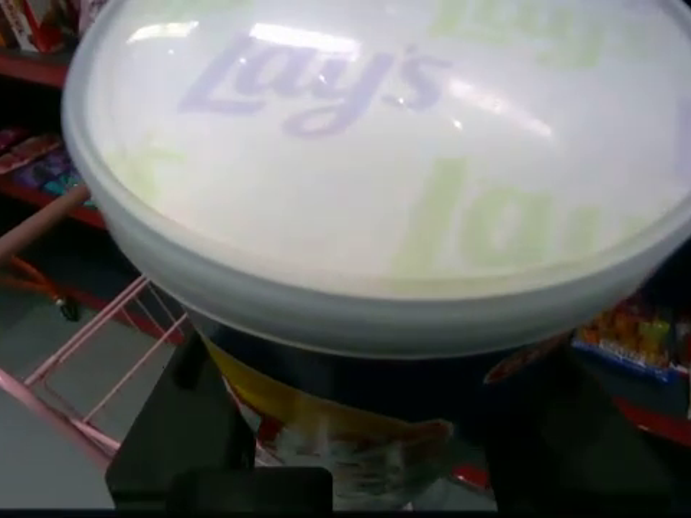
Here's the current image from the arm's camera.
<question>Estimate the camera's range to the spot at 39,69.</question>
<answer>around 0.95 meters</answer>
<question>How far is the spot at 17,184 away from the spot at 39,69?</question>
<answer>around 0.50 meters</answer>
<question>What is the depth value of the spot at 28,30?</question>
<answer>around 0.97 meters</answer>
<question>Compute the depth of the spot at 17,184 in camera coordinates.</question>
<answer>around 1.30 meters</answer>
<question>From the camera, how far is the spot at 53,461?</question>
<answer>around 1.32 meters</answer>
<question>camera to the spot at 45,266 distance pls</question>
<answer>around 1.63 meters</answer>
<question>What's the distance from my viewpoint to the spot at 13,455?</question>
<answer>around 1.34 meters</answer>
